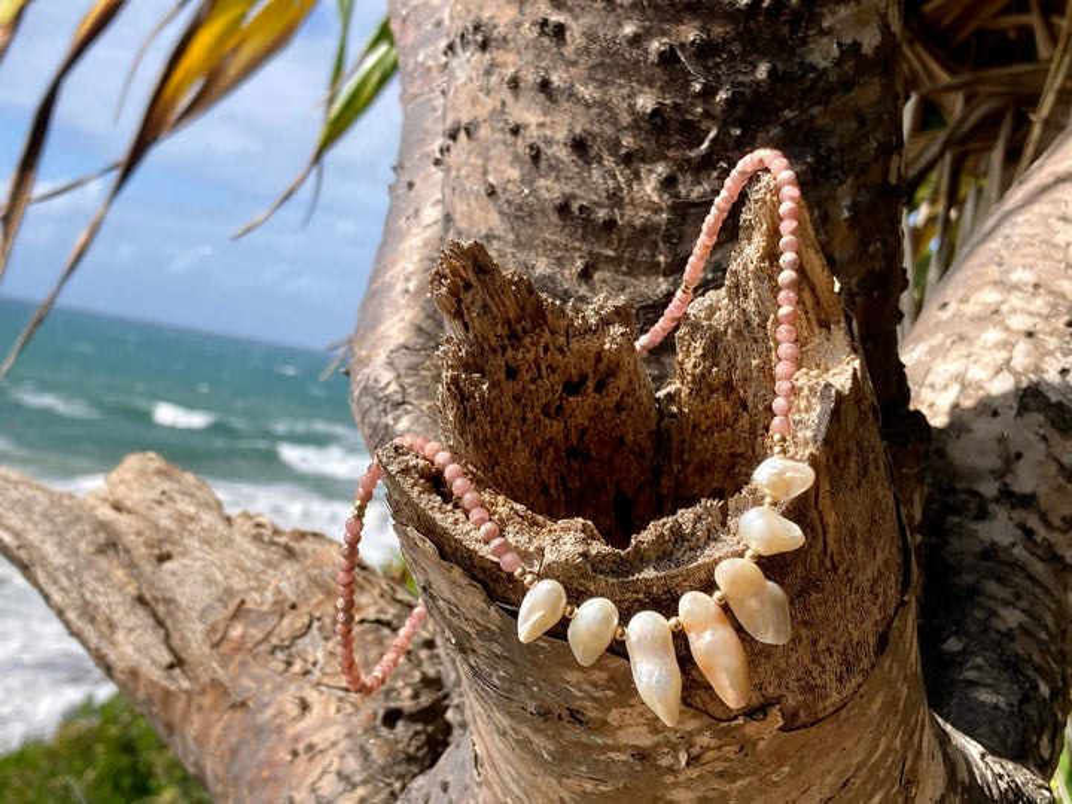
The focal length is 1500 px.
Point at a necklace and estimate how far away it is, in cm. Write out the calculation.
Pixel: (693, 605)
Edge pixels: (367, 694), (800, 194)
Apparent span = sqrt((800 - 367)**2 + (694 - 194)**2) = 661 px
Real span ~ 13.3 cm
Depth = focal length * real span / apparent span = 1500 * 13.3 / 661 = 30.2 cm
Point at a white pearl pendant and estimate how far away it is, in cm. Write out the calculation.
Pixel: (654, 664)
Edge pixels: (642, 612), (670, 725)
Apparent span = sqrt((670 - 642)**2 + (725 - 612)**2) = 116 px
Real span ~ 2.3 cm
Depth = focal length * real span / apparent span = 1500 * 2.3 / 116 = 29.7 cm
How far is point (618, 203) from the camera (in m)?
0.429
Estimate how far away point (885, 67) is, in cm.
43.6
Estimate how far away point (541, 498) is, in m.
0.380
